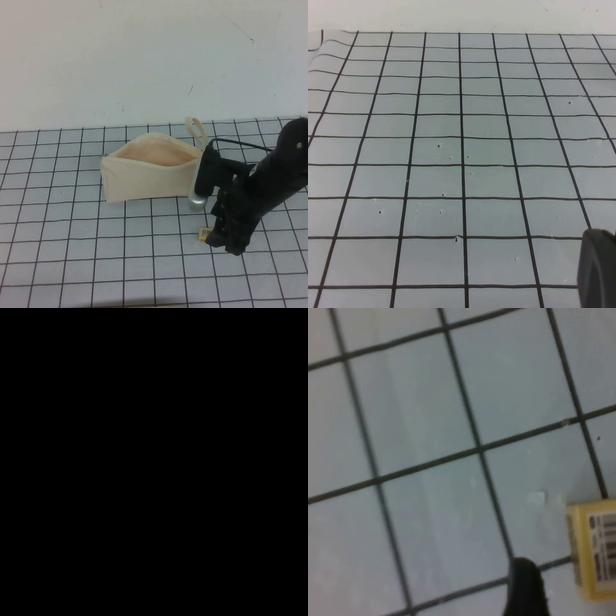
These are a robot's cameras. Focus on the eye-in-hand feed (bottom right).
Query: depth of the eraser near x=606, y=546
I need it in centimetres.
Result: 16.7
Query: What is the depth value of the spot at pixel x=611, y=548, in centimetres?
Result: 16.7
Query: What's the distance from my viewpoint to the spot at pixel x=334, y=484, in centimetres?
Result: 16.7
Query: Let me know the depth of the spot at pixel x=498, y=372. I need it in centimetres.
Result: 17.6
Query: Looking at this photo, what's the depth of the spot at pixel x=588, y=458, in centimetres?
Result: 17.6
